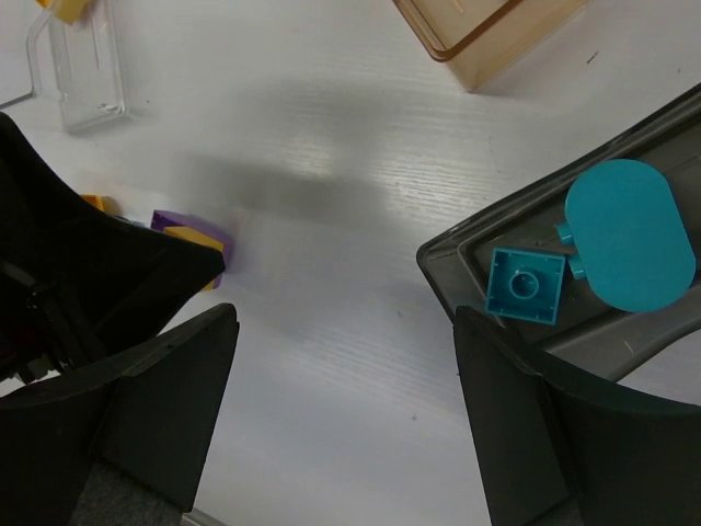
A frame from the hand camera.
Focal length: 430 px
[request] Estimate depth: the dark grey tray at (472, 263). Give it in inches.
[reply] 9 inches
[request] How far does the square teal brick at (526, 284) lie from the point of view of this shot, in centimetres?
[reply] 20 centimetres
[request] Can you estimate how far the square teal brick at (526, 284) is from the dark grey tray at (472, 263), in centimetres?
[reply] 3 centimetres
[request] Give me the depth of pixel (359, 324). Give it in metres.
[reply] 0.26 metres
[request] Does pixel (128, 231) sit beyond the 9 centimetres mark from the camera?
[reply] Yes
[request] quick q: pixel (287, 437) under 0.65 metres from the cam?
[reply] Yes
